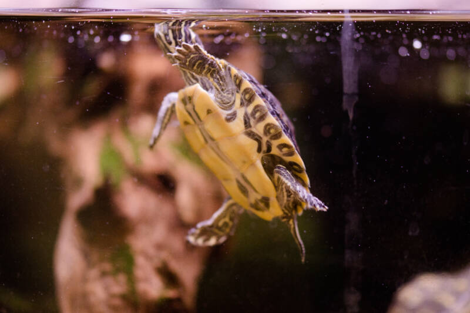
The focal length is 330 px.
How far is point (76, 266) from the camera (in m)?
0.235
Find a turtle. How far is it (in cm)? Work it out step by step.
Location: (234, 138)
Edges: (170, 22), (302, 261)
Apparent span = sqrt((302 - 170)^2 + (261 - 22)^2) = 273 px
Actual span: about 17.0 cm
Distance from the camera = focal length * actual span / apparent span = 330 * 17.0 / 273 = 20.5 cm
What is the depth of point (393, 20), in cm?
24.2
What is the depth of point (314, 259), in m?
0.231
